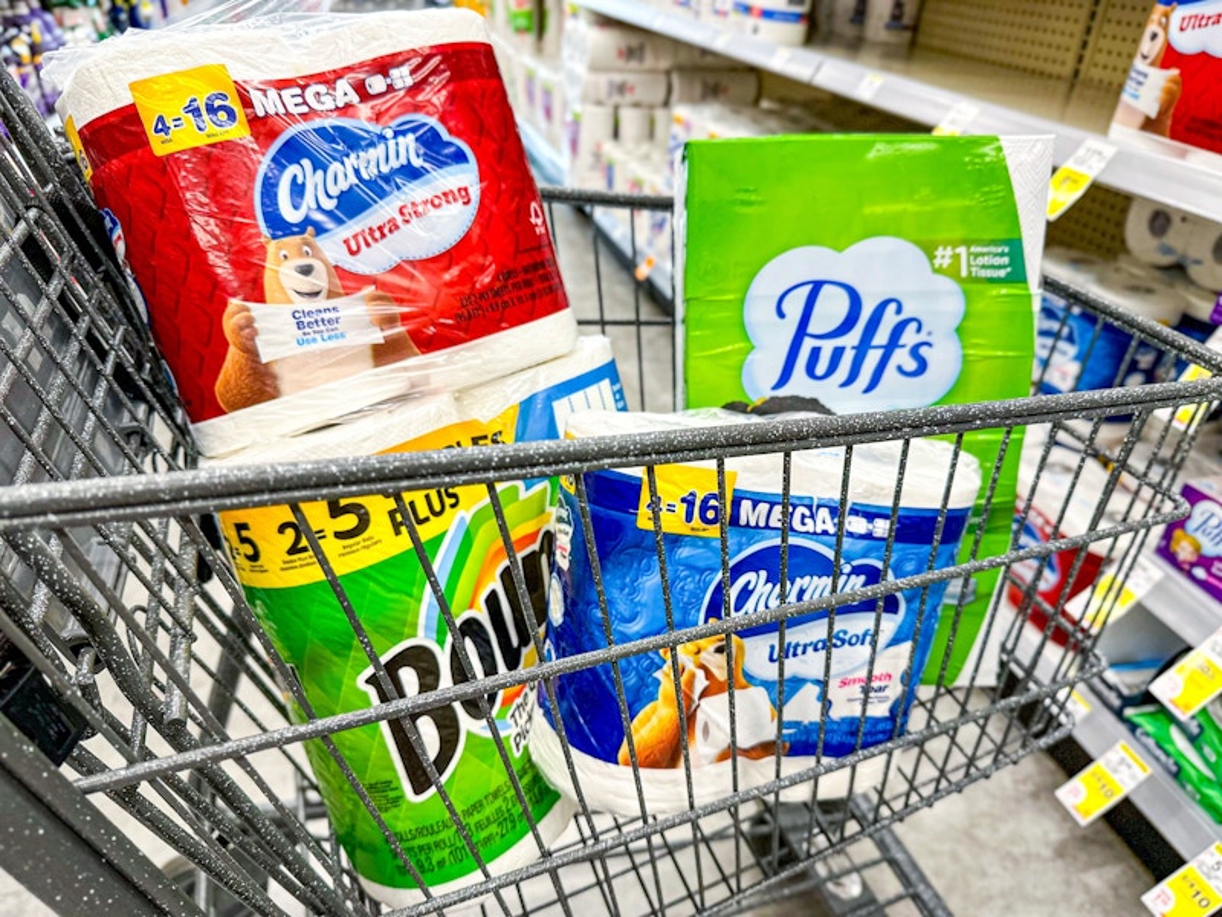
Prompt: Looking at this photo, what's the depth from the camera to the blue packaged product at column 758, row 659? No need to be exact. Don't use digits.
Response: fifty-five centimetres

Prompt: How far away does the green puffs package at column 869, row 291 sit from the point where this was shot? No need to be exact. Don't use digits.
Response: sixty-three centimetres

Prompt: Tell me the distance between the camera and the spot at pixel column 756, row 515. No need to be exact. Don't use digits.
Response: fifty-two centimetres

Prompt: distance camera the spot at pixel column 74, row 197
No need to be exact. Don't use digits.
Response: fifty-five centimetres

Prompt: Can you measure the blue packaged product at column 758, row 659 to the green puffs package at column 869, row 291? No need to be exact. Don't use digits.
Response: twenty-four centimetres

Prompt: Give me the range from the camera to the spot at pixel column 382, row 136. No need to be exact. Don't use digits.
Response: fifty-three centimetres

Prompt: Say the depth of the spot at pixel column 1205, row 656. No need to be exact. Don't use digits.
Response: seventy-nine centimetres

